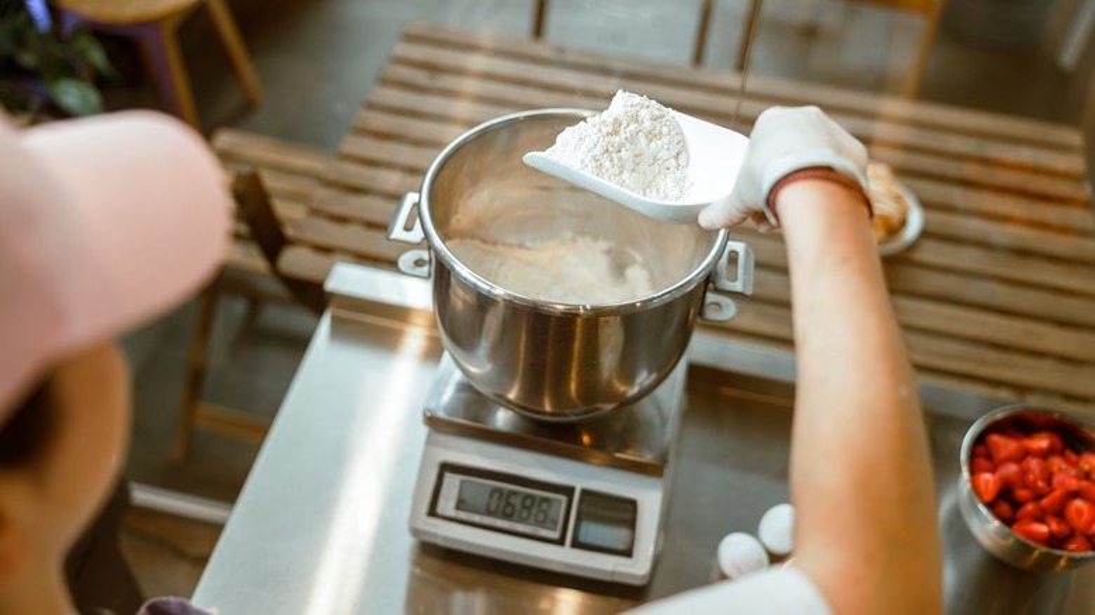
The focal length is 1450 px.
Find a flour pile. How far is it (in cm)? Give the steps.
Location: (629, 148)
Endpoints: (563, 131), (687, 164)
Apparent size = sqrt((687 - 563)**2 + (164 - 131)**2) = 128 px
Actual size ~ 9.8 cm
Depth = focal length * actual size / apparent size = 1450 * 9.8 / 128 = 111.0 cm
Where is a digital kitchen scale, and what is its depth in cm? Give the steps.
Location: (548, 480)
Endpoints: (419, 469), (666, 492)
Apparent size = sqrt((666 - 419)**2 + (492 - 469)**2) = 248 px
Actual size ~ 20.9 cm
Depth = focal length * actual size / apparent size = 1450 * 20.9 / 248 = 122.2 cm
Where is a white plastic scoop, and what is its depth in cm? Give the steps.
Location: (701, 170)
Endpoints: (532, 167), (740, 164)
Apparent size = sqrt((740 - 532)**2 + (167 - 164)**2) = 208 px
Actual size ~ 15.8 cm
Depth = focal length * actual size / apparent size = 1450 * 15.8 / 208 = 110.1 cm
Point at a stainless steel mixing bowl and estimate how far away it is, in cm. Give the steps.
Location: (541, 329)
Endpoints: (423, 188), (681, 354)
Apparent size = sqrt((681 - 423)**2 + (354 - 188)**2) = 307 px
Actual size ~ 24.2 cm
Depth = focal length * actual size / apparent size = 1450 * 24.2 / 307 = 114.3 cm
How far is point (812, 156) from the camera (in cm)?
96.8
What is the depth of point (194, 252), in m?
0.702
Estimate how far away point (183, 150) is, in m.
0.715
